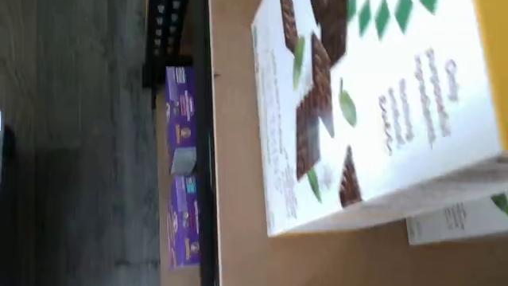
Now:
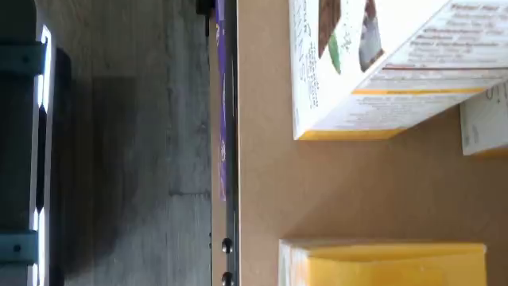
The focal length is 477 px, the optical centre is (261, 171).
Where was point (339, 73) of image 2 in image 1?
[319, 201]
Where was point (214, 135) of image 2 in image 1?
[163, 206]
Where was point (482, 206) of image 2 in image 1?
out of view
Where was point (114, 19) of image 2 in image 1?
[59, 91]
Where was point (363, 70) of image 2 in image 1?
[343, 206]
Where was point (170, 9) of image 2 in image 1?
[116, 82]
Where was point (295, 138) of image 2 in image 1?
[269, 235]
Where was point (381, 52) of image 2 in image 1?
[360, 199]
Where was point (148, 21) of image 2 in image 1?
[94, 93]
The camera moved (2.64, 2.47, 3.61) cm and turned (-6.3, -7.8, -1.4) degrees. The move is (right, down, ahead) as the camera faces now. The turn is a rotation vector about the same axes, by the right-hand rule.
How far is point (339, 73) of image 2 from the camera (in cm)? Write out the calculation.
Same point in image 1: (319, 201)
Lens distortion: small
Without the rotation = (319, 201) rotated by (6.3, 7.8, 1.4) degrees = (386, 151)
Shift in y = 151 − 73 = 78 px
Pixels from centre = 151 − 171 = -20 px
Depth = (focal length × move down − pixels from centre × move ahead) / shift = (477 × 2.47 − (-20) × 3.61) / 78 = (1178.19 − (-72.2)) / 78 = 1250.39 / 78 = 16.0 cm
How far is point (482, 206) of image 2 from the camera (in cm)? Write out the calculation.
Same point in image 1: out of view, so can't triangulate
Depth by eye ≈ 26.0 cm
